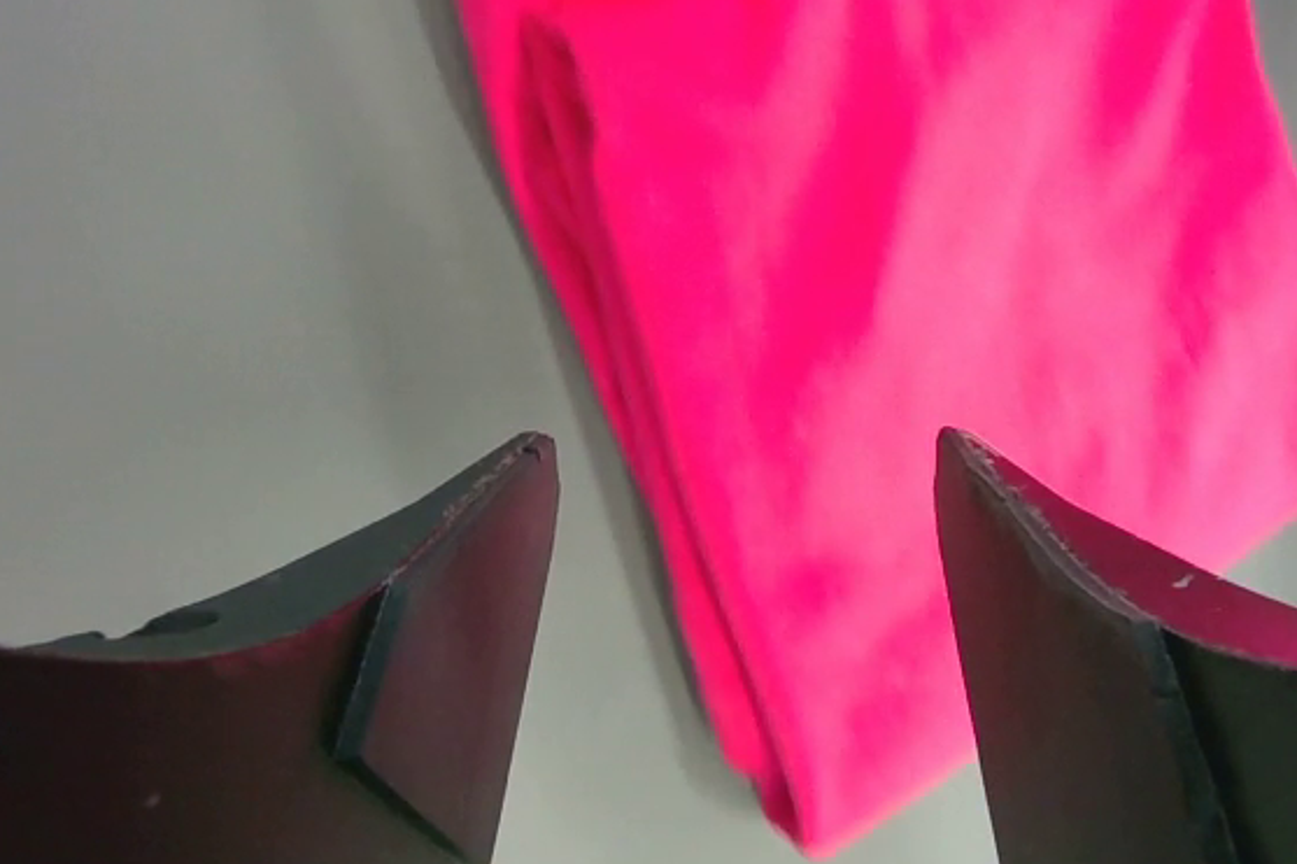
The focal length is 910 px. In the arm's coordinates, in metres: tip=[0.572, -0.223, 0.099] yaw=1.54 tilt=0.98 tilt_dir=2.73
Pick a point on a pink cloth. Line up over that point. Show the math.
Pink cloth: at (892, 143)
Where the gripper would land: (594, 421)
Gap right in the picture: about 0.063 m
Gap up in the picture: about 0.066 m
Picture right, in the arm's axes = (cos(yaw), sin(yaw)) = (cos(1.54), sin(1.54)) = (0.031, 1.000)
Picture up, in the arm's axes = (-sin(yaw), cos(yaw)) = (-1.000, 0.031)
Move = gap right * picture right + gap up * picture up = 0.063 * (0.031, 1.000) + 0.066 * (-1.000, 0.031) = (-0.064, 0.065) m
New position = tip + move = (0.572, -0.223) + (-0.064, 0.065) = (0.508, -0.158) m
Distance to move = sqrt((-0.064)^2 + 0.065^2) = 0.091 m
Already lined up (within 0.02 m)? 0.091 >= 0.02, so no
